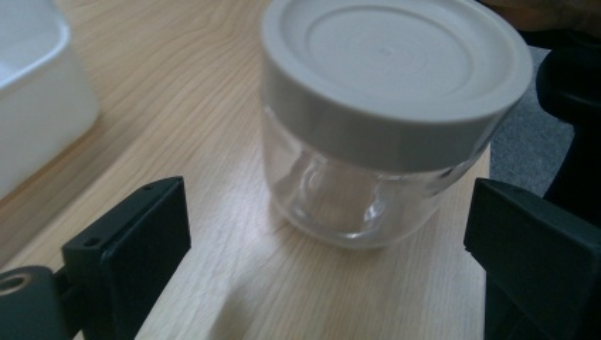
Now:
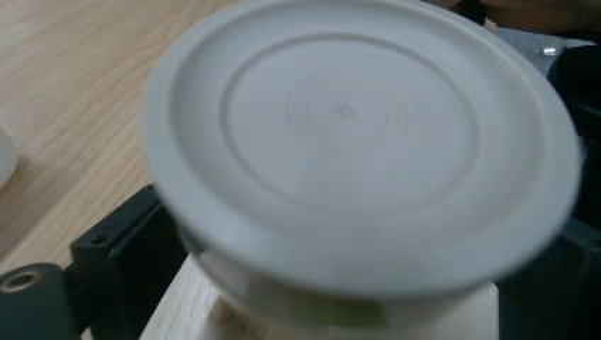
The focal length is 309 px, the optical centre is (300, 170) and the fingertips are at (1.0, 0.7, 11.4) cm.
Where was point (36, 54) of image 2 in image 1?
[98, 32]
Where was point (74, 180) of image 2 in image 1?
[142, 130]
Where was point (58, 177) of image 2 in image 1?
[129, 127]
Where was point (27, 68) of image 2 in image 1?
[93, 43]
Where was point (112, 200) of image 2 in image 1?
[175, 145]
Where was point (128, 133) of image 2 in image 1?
[183, 96]
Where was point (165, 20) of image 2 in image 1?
[206, 9]
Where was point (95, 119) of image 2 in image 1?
[154, 85]
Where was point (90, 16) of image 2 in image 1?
[141, 3]
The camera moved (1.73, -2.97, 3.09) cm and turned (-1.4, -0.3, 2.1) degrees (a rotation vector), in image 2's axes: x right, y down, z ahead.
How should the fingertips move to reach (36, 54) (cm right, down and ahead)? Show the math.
In image 1: (98, 32)
Lens distortion: small
With the camera's turn undone = (98, 32) rotated by (1.4, 0.3, -2.1) degrees = (93, 31)
Shift in x = 93 - 36 = 57 px
Pixels from centre = 93 - 300 = -207 px
Depth = (focal length × move right - pixels from centre × move ahead) / shift = (309 × 1.73 - (-207) × 3.09) / 57 = (534.57 - (-639.63)) / 57 = 1174.2 / 57 = 20.6 cm
Right of the camera ≈ -17.8 cm
Down from the camera ≈ -7.9 cm
From the fingertips = (right, down, depth) - fingertips = (-17.8, -7.9, 20.6) - (1.0, 0.7, 11.4) = (-18.8, -8.6, 9.2) cm
Between the fingers? no
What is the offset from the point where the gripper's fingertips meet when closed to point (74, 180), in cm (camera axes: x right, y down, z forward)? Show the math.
In image 1: (142, 130)
Lens distortion: small
With the camera's turn undone = (142, 130) rotated by (1.4, 0.3, -2.1) degrees = (142, 128)
Shift in x = 142 - 74 = 68 px
Pixels from centre = 142 - 300 = -158 px
Depth = (focal length × move right - pixels from centre × move ahead) / shift = (309 × 1.73 - (-158) × 3.09) / 68 = (534.57 - (-488.22)) / 68 = 1022.79 / 68 = 15.0 cm
Right of the camera = (x - centre x) × depth / focal length = (74 - 300) × 15.0 / 309 = -11.0 cm
Down from the camera = (y - centre y) × depth / focal length = (180 - 170) × 15.0 / 309 = 0.5 cm
From the fingertips = (right, down, depth) - fingertips = (-11.0, 0.5, 15.0) - (1.0, 0.7, 11.4) = (-12.0, -0.2, 3.6) cm
Between the fingers? no
